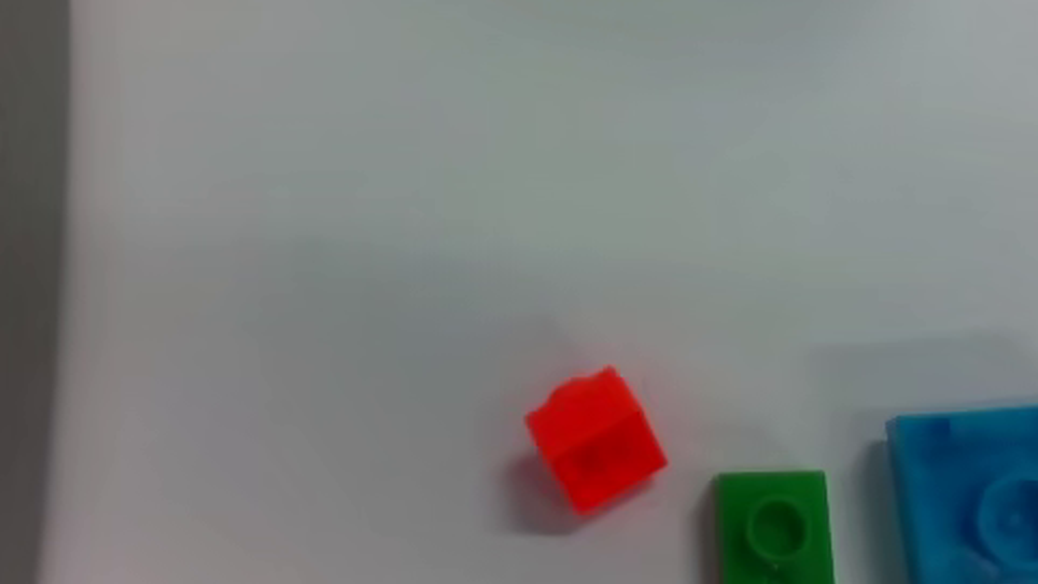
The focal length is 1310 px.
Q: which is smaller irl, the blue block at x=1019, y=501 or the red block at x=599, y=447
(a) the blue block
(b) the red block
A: b
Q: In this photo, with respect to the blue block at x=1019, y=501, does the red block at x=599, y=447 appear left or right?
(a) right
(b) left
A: b
